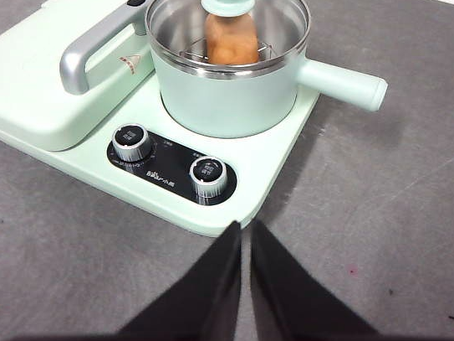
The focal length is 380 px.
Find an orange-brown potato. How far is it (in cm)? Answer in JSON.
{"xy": [231, 36], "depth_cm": 35.6}
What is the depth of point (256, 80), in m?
0.332
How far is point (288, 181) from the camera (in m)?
0.419
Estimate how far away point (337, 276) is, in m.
0.353
